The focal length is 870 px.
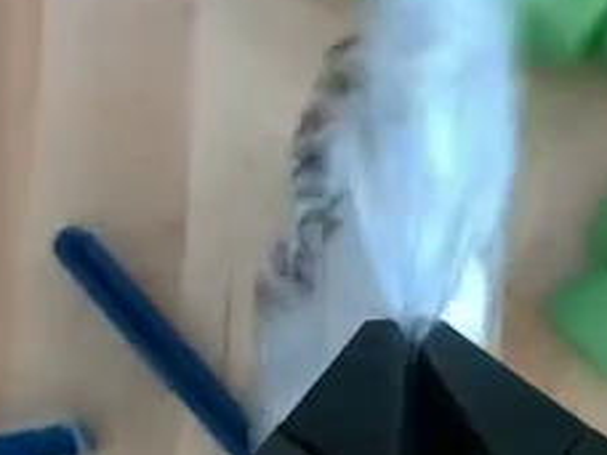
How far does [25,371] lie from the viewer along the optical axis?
0.218 metres

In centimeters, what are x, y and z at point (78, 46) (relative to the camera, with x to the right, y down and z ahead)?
(-6.0, -4.9, 23.6)

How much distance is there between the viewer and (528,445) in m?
0.072

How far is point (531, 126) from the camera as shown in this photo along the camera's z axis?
208 mm

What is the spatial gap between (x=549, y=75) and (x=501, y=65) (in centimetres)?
8.7

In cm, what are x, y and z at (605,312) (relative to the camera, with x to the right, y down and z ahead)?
(6.1, 1.7, 17.3)

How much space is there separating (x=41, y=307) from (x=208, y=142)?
0.059m

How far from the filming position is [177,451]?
207 mm

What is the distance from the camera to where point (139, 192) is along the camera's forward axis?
0.732 feet

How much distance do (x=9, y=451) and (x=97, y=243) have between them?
52mm

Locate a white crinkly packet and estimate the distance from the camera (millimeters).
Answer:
[408, 121], 122 millimeters

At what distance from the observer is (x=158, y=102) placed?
0.747 feet

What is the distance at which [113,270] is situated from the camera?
21.1 centimetres

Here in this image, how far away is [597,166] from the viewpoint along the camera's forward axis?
20.3 centimetres

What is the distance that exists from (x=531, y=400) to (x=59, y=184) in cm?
17.1

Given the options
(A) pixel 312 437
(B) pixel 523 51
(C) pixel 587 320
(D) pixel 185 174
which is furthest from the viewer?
(D) pixel 185 174

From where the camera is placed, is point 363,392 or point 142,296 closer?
point 363,392

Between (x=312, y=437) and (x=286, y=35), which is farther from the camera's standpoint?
(x=286, y=35)
